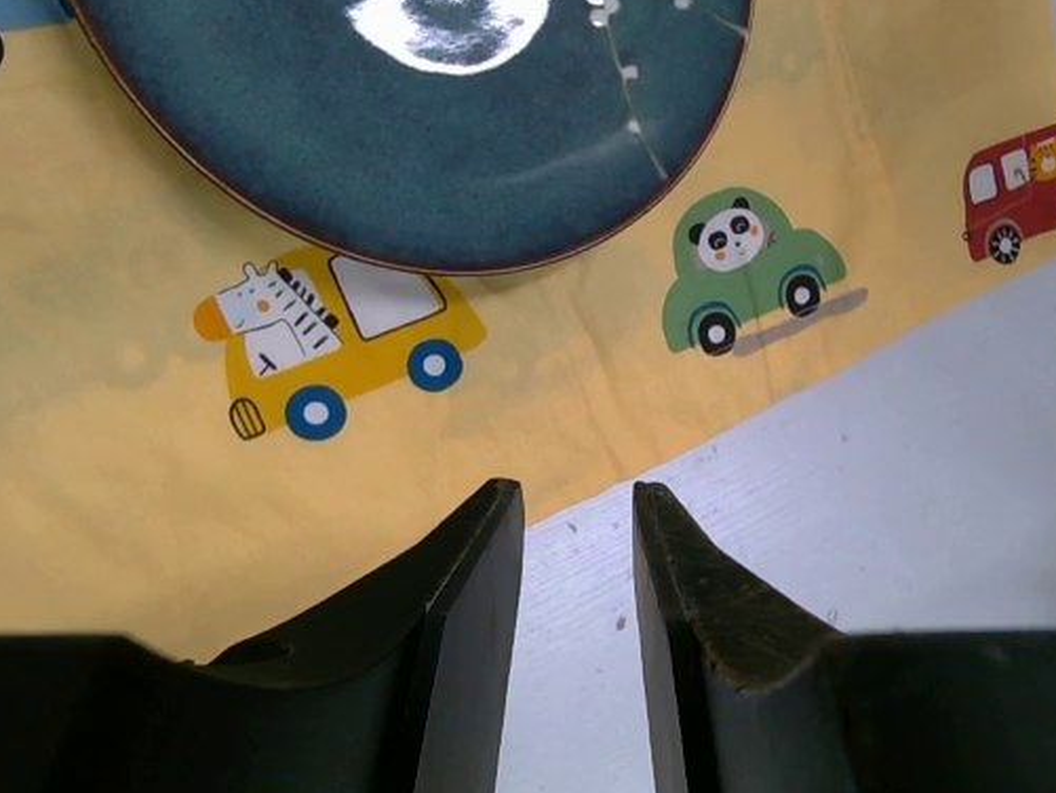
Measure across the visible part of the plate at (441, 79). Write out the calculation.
True size ≈ 18.8 cm
Edge pixels: (121, 81), (732, 81)
Size in pixels = 732 - 121 = 611 px
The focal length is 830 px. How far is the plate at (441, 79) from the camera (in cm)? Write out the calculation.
Distance = focal length * true size / size in pixels = 830 * 18.8 / 611 = 25.5 cm
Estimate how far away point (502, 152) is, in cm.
27.1
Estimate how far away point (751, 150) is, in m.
0.325
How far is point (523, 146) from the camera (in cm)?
27.4
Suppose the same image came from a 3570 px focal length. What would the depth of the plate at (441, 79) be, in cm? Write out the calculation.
Distance = focal length * true size / size in pixels = 3570 * 18.8 / 611 = 109.8 cm
